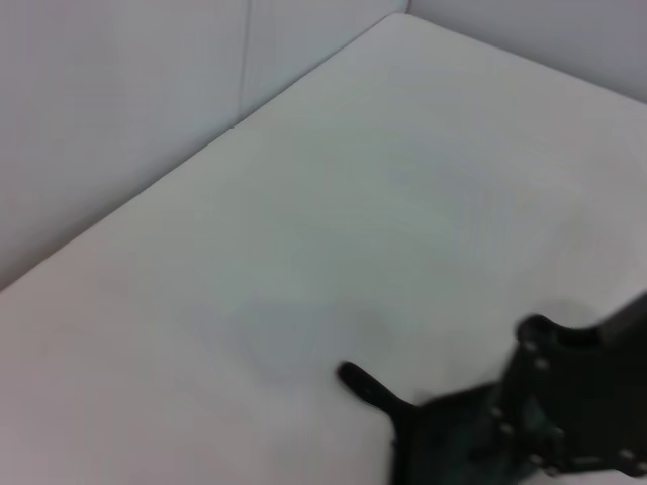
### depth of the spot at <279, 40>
Close to 22.6 in.

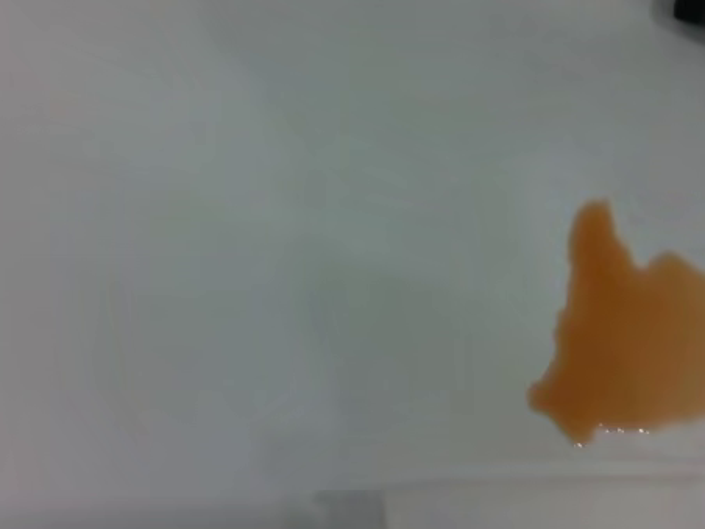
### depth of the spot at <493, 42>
Close to 11.7 in.

